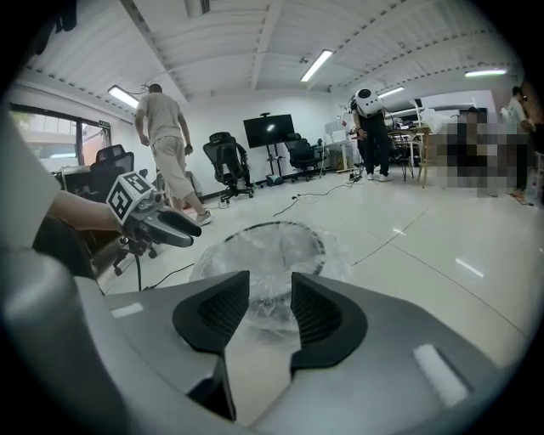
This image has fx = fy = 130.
| camera-to-spot at (319, 151) distance | 3.2 meters |
| depth of the spot at (306, 141) | 3.3 meters |
| farther of the spot at (256, 119) and the spot at (329, 217) | the spot at (256, 119) |
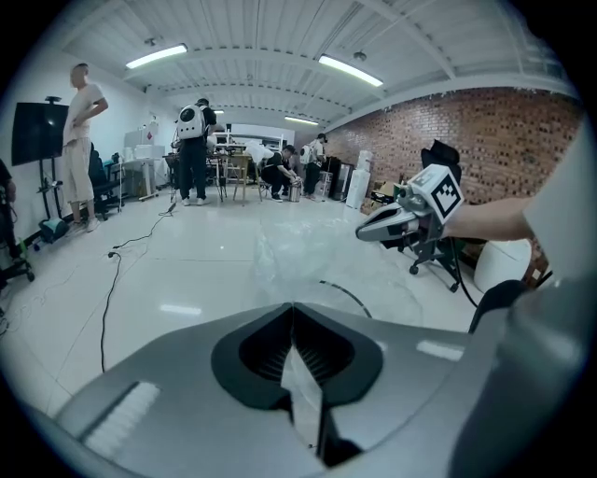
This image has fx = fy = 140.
| camera-to-spot at (389, 178) distance | 2.4 meters |
| depth of the spot at (324, 215) | 2.0 meters |
| farther of the spot at (325, 207) and the spot at (399, 251) | the spot at (325, 207) |
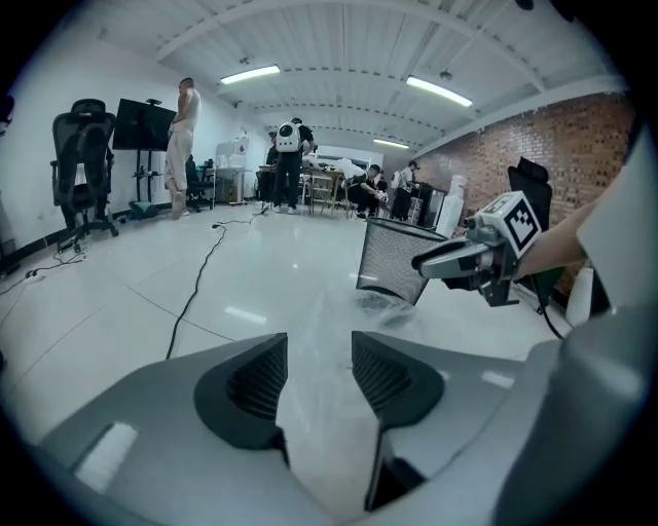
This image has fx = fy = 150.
| camera-to-spot at (368, 159) distance | 4.8 meters |
| depth of the spot at (388, 167) | 4.8 meters |
| farther of the spot at (266, 137) and the spot at (438, 154) | the spot at (266, 137) |
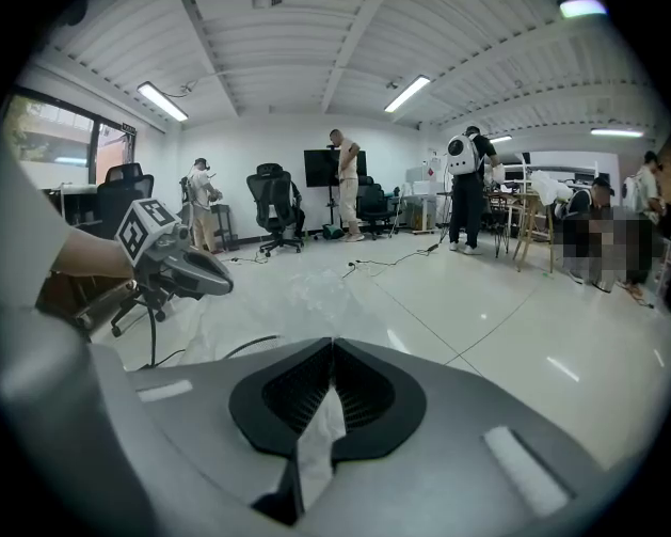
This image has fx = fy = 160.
| camera-to-spot at (234, 127) distance | 2.3 meters |
| depth of the spot at (411, 137) | 3.2 meters |
| farther of the spot at (408, 163) and the spot at (259, 196) | the spot at (408, 163) |
